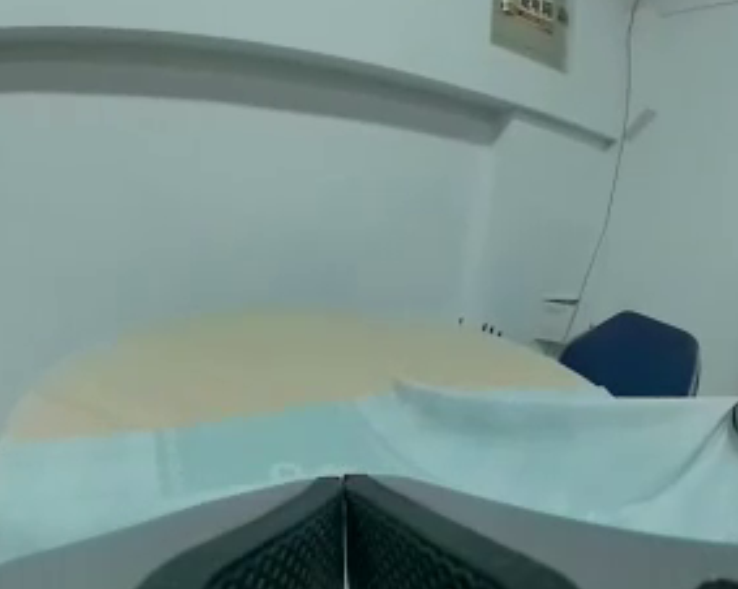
Query: Depth to the point at 379,92, please.
1) 51 inches 2) 100 inches
Result: 1
Query: Estimate the true distance between the point at 309,76 and the point at 572,97.
1) 93 inches 2) 199 inches 3) 44 inches
Result: 3
Query: How far is the point at 238,168 to the point at 191,43?
1) 16 inches 2) 11 inches
Result: 1
Query: Which one is farther, camera-wise: the point at 238,168 or the point at 191,43?
1) the point at 238,168 2) the point at 191,43
Result: 1
Query: Which of these two is further from the camera: the point at 152,301, the point at 572,97?
1) the point at 152,301 2) the point at 572,97
Result: 2
Query: Quick one: depth of the point at 3,251?
1) 80 inches 2) 37 inches 3) 17 inches
Result: 2
Query: please estimate depth for the point at 309,76
1) 47 inches 2) 25 inches
Result: 1
